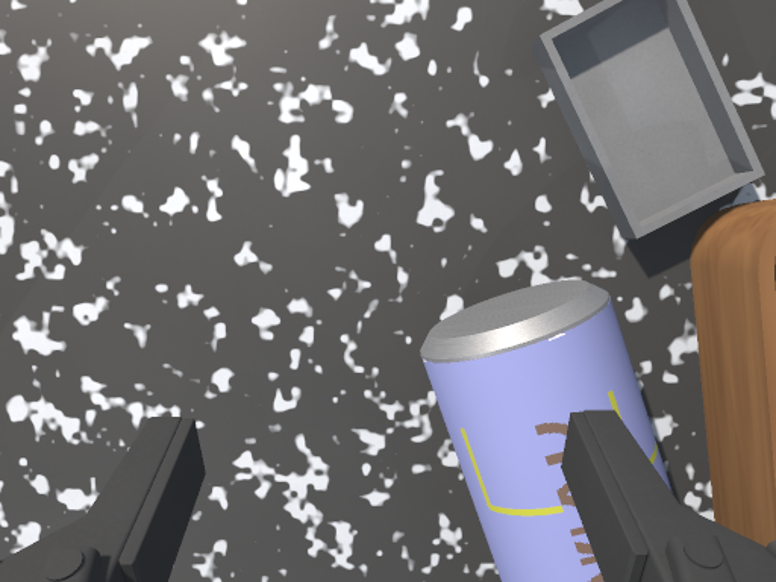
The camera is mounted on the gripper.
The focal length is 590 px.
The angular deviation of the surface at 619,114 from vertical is 90 degrees.
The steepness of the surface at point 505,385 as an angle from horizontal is 18 degrees.
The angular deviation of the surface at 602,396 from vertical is 62 degrees.
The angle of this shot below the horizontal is 83 degrees.
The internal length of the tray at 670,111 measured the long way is 6.0 cm.
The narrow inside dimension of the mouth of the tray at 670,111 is 3.5 cm.
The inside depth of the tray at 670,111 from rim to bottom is 1.0 cm.
